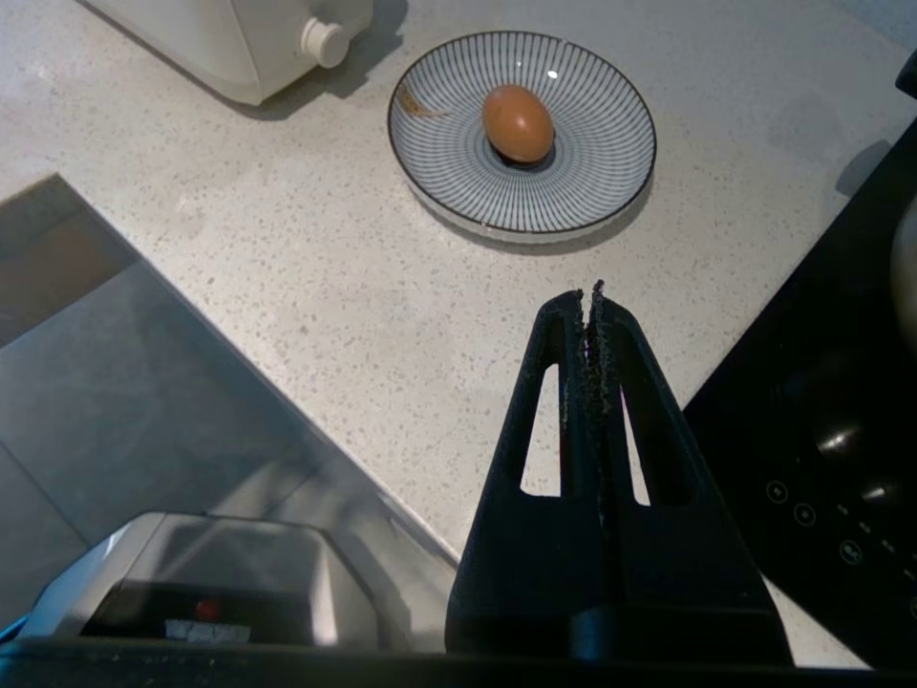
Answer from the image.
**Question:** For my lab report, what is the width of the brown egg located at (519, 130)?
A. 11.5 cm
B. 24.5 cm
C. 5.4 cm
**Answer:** C

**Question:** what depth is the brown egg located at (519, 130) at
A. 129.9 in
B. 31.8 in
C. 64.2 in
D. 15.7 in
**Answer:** D

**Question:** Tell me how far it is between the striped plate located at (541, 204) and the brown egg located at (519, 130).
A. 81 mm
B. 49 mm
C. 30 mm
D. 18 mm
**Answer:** B

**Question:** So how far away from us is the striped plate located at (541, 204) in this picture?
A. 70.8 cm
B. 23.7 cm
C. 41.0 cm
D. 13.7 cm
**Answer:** C

